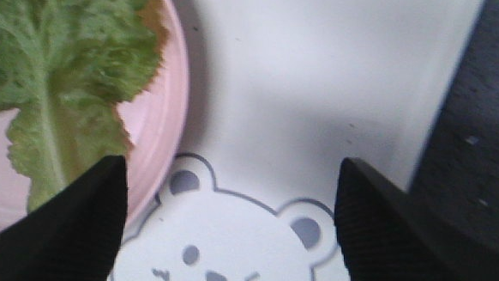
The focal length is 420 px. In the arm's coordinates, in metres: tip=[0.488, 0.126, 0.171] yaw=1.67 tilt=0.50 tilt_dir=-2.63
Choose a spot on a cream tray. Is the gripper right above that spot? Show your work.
Cream tray: pixel (329, 18)
Spot straight below the gripper: (272, 157)
Offset right in the picture ≈ 0.029 m
Offset up in the picture ≈ 0.073 m
Picture right, in the arm's axes = (cos(yaw), sin(yaw)) = (cos(1.67), sin(1.67)) = (-0.099, 0.995)
Picture up, in the arm's axes = (-sin(yaw), cos(yaw)) = (-0.995, -0.099)
Move = offset right · picture right + offset up · picture up = 0.029 · (-0.099, 0.995) + 0.073 · (-0.995, -0.099) = (-0.076, 0.022) m
Goal = tip + move = (0.488, 0.126) + (-0.076, 0.022) = (0.412, 0.148) m
Length of the move = √((-0.076)² + 0.022²) = 0.079 m
Lined up (within 0.02 m)? 0.079 ≥ 0.02, so no
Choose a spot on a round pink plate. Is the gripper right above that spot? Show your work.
Round pink plate: pixel (162, 105)
Spot straight below the gripper: (272, 157)
Offset right in the picture ≈ -0.063 m
Offset up in the picture ≈ 0.026 m
Picture right, in the arm's axes = (cos(yaw), sin(yaw)) = (cos(1.67), sin(1.67)) = (-0.099, 0.995)
Picture up, in the arm's axes = (-sin(yaw), cos(yaw)) = (-0.995, -0.099)
Move = offset right · picture right + offset up · picture up = -0.063 · (-0.099, 0.995) + 0.026 · (-0.995, -0.099) = (-0.020, -0.065) m
Goal = tip + move = (0.488, 0.126) + (-0.020, -0.065) = (0.468, 0.061) m
Length of the move = √((-0.020)² + (-0.065)²) = 0.068 m
Lined up (within 0.02 m)? 0.068 ≥ 0.02, so no
